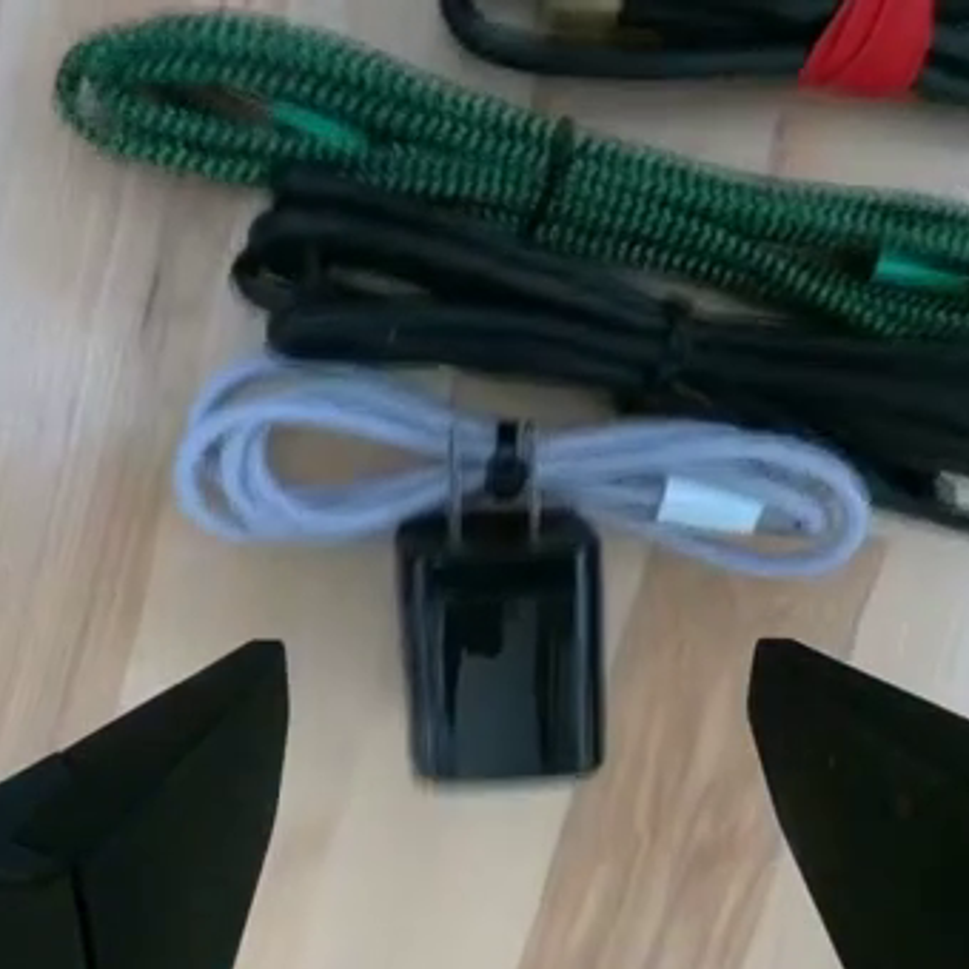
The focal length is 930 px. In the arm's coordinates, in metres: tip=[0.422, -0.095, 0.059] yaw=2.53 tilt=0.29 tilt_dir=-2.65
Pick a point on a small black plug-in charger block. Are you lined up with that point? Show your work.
Small black plug-in charger block: pixel (500, 568)
Spot straight below the gripper: (484, 628)
Offset right in the image ≈ 0.002 m
Offset up in the image ≈ 0.009 m
Image right, in the arm's axes = (cos(yaw), sin(yaw)) = (cos(2.53), sin(2.53)) = (-0.819, 0.574)
Image up, in the arm's axes = (-sin(yaw), cos(yaw)) = (-0.574, -0.819)
Move = offset right × image right + offset up × image up = 0.002 × (-0.819, 0.574) + 0.009 × (-0.574, -0.819) = (-0.007, -0.006) m
Target = tip + move = (0.422, -0.095) + (-0.007, -0.006) = (0.415, -0.101) m
Length of the move = √((-0.007)² + (-0.006)²) = 0.009 m
Lined up (within 0.02 m)? 0.009 < 0.02, so yes
